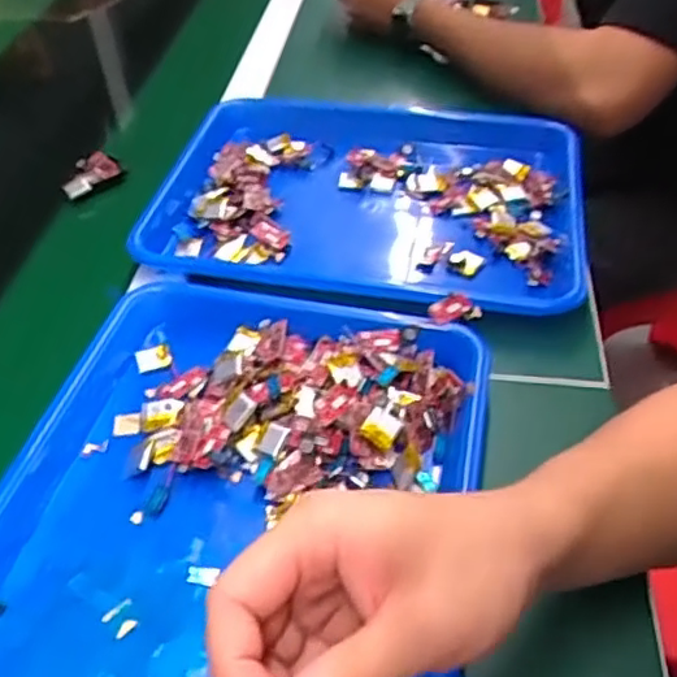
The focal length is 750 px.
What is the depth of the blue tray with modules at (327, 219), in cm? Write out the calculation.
Edge pixels: (129, 231), (586, 283)
True span ≈ 38.8 cm
Span in the image = √((586 − 129)² + (283 − 231)²) = 460 px
Distance from the camera = focal length × true span / span in the image = 750 × 38.8 / 460 = 63.3 cm
